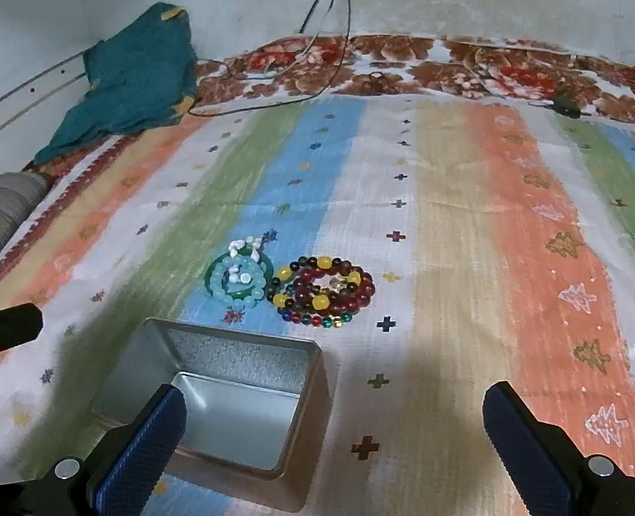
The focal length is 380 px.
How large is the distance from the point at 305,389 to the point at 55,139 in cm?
101.8

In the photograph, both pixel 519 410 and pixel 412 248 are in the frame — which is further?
pixel 412 248

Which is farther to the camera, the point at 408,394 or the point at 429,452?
the point at 408,394

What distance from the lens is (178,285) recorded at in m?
0.385

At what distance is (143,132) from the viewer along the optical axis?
806 millimetres

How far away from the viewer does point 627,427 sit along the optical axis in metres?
0.192

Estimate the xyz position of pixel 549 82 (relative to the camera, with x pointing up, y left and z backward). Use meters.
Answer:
(0.429, -0.536, -0.696)

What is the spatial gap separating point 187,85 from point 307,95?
0.372 m

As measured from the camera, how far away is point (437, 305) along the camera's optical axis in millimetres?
315

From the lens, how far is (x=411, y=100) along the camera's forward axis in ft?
2.338

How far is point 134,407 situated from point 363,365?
0.588 ft

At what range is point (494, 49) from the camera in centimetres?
79.8

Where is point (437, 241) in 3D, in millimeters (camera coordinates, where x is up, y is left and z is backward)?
(19, -124, -377)

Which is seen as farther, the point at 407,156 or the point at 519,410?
the point at 407,156

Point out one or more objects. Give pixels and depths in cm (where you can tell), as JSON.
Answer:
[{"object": "floral bedspread", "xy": [464, 60], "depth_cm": 79.3}, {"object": "green ring", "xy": [239, 278]}]

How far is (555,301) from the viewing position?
0.299 meters

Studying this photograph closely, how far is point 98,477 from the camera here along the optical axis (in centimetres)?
6.0

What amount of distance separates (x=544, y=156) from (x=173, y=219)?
557 mm
